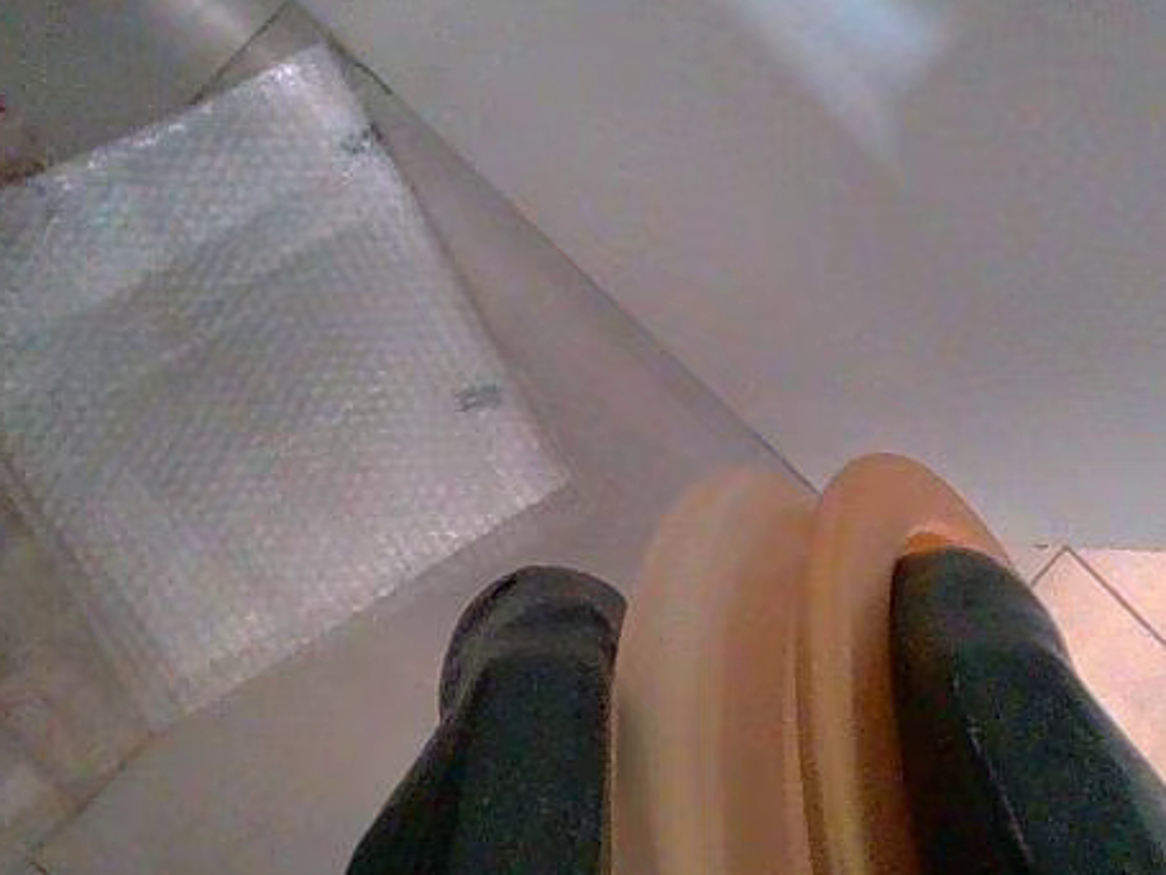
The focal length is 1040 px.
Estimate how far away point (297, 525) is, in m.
0.581
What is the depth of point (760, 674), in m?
0.076
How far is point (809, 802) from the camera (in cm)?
6.9
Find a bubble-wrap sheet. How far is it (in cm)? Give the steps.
Location: (213, 344)
Endpoints: (89, 157), (357, 610)
Apparent size = √((357 - 89)² + (610 - 157)²) = 526 px
Real size ≈ 28.3 cm
Distance from the camera = focal length × real size / apparent size = 1040 × 28.3 / 526 = 56.0 cm
